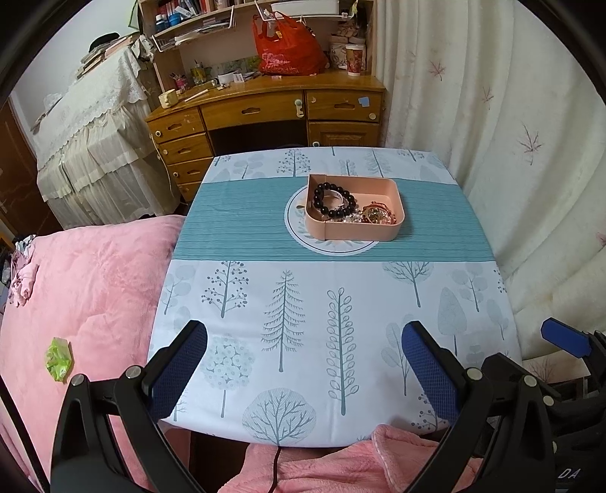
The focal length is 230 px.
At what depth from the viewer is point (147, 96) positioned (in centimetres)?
86.7

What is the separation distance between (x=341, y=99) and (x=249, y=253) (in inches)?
32.58

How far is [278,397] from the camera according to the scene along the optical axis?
0.915 ft

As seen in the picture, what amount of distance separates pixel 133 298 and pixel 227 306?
398mm

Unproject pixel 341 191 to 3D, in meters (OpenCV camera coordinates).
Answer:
(0.081, -0.135, 0.459)

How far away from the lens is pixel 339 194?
1.471 feet

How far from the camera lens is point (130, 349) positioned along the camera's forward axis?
0.449 m

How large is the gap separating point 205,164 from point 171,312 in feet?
3.381

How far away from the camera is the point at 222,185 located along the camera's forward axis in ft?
1.740

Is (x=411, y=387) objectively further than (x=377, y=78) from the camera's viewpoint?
No

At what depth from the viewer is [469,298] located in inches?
12.84

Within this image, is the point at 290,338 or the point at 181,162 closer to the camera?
the point at 290,338

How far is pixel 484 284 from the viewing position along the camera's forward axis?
33.5 centimetres

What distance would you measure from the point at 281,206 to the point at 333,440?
42.8 cm

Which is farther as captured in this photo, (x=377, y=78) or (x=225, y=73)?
(x=225, y=73)

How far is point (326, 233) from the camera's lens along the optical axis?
1.309 feet

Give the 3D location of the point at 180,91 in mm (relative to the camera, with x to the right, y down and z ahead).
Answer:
(-735, -999, 1001)

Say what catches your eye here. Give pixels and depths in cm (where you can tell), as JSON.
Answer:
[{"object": "black round-bead bracelet", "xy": [333, 200]}, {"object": "tree-patterned cloth-covered desk", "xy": [303, 303], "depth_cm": 35.3}, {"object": "pink rectangular plastic tray", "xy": [356, 231], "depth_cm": 38.8}]
